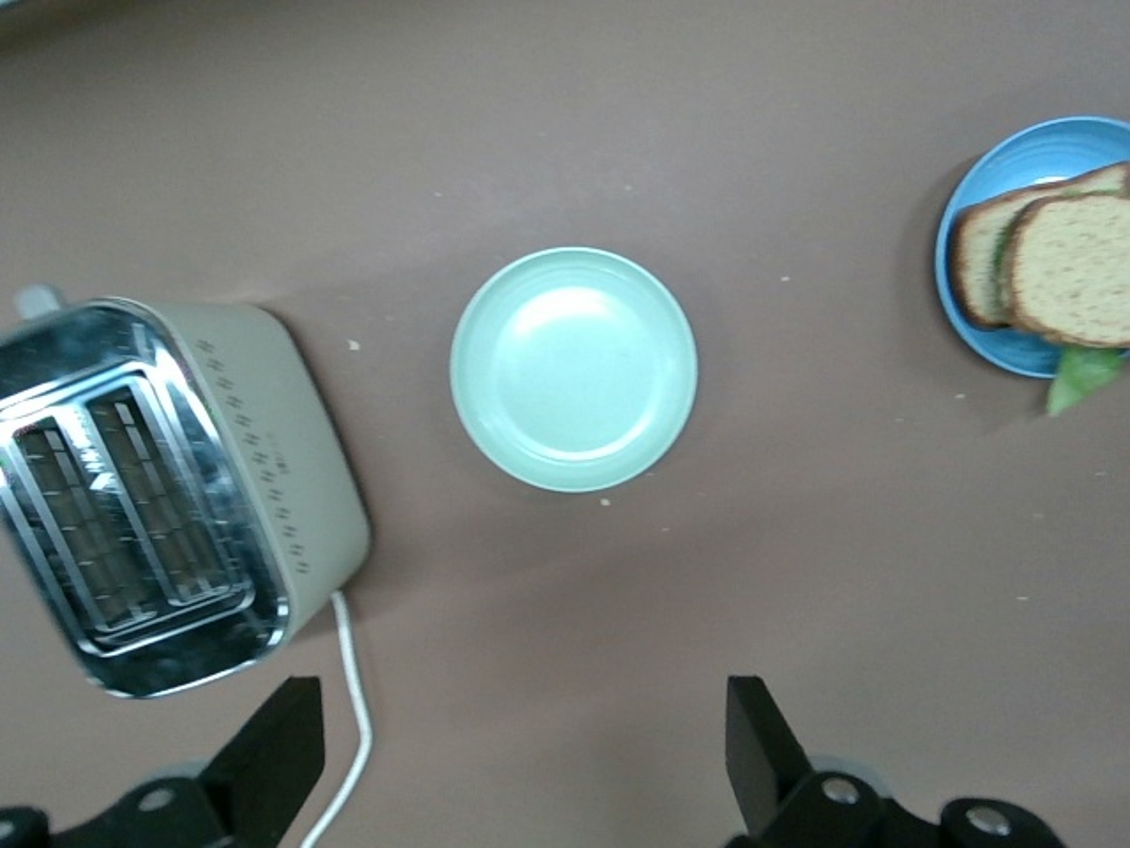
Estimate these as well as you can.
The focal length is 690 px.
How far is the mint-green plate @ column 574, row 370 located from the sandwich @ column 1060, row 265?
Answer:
36.9 centimeters
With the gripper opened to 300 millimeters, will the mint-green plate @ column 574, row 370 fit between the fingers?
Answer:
Yes
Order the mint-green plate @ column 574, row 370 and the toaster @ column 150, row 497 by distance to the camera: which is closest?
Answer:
The toaster
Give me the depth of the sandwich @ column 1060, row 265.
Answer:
49.4 centimeters
